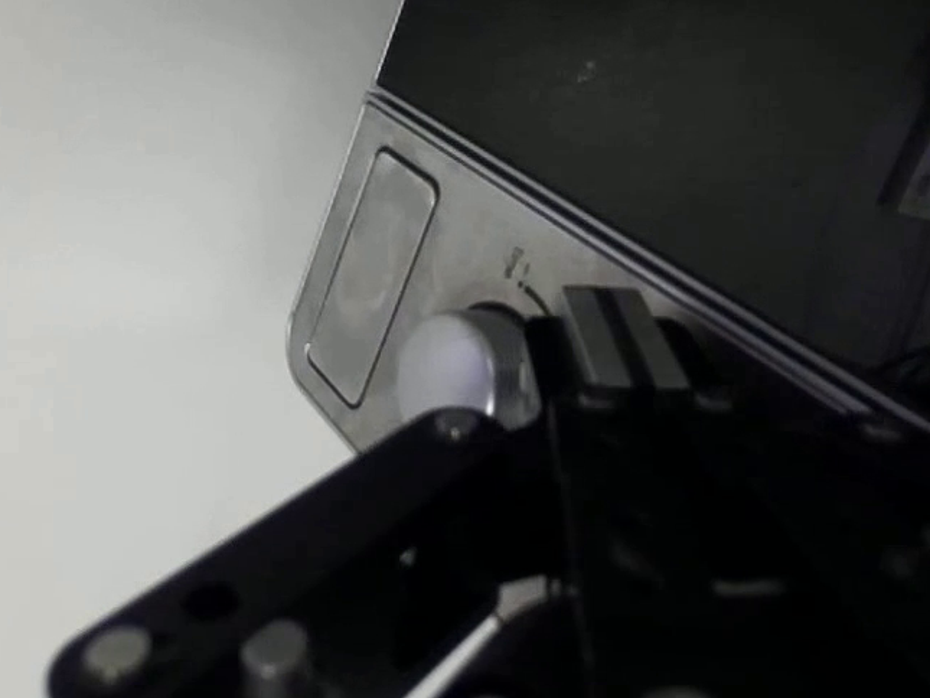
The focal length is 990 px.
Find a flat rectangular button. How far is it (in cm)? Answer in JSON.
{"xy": [372, 277], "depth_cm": 23.8}
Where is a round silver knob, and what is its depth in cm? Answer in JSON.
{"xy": [444, 368], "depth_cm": 19.8}
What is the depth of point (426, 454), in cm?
11.7
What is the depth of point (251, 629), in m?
0.087
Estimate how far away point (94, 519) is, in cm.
27.1
